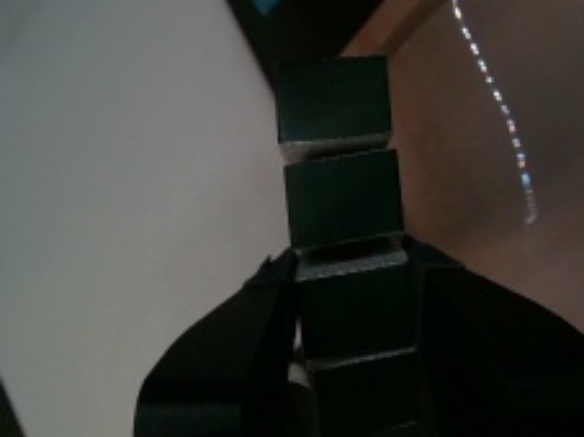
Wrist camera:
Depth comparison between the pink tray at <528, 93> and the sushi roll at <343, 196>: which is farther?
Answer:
the pink tray
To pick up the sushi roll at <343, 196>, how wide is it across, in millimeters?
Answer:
about 33 millimeters
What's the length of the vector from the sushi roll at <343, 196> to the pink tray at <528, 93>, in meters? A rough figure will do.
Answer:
about 0.14 meters
